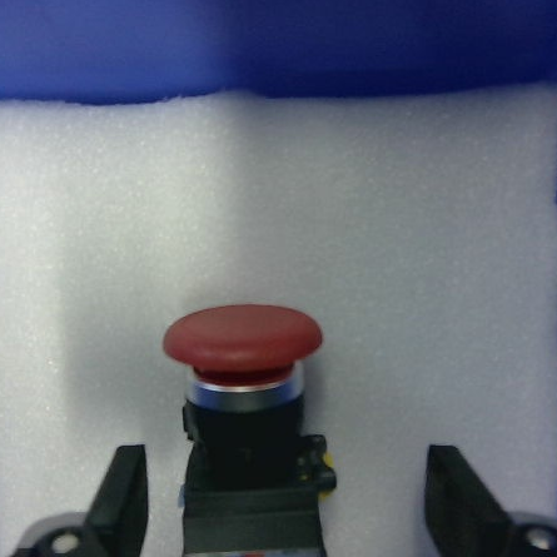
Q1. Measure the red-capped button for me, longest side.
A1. 3.7cm.

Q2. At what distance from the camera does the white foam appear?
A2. Somewhere near 15.8cm.

